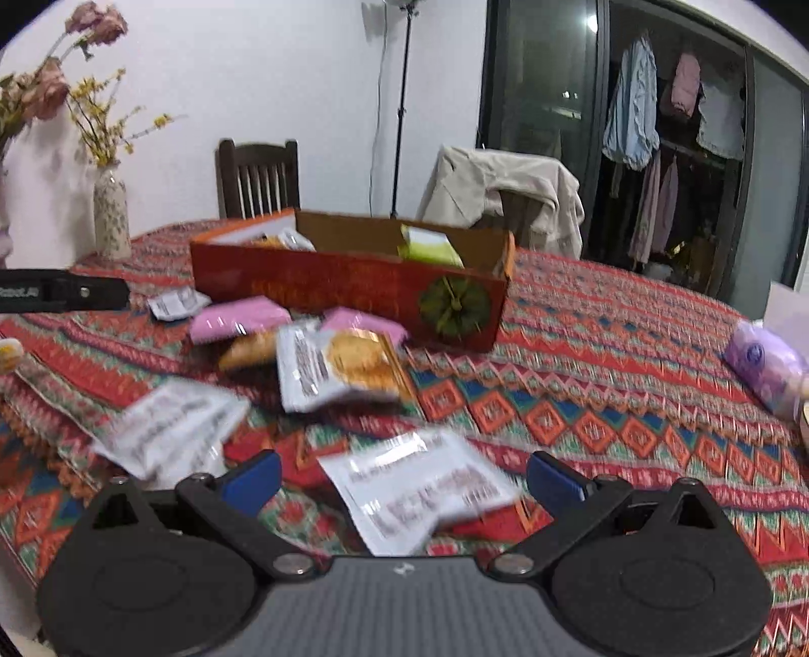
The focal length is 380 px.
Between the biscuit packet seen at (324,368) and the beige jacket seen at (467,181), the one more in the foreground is the biscuit packet.
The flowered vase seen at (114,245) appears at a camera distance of 0.518 m.
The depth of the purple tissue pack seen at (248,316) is 0.255 m.
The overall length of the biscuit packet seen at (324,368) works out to 0.077 m.
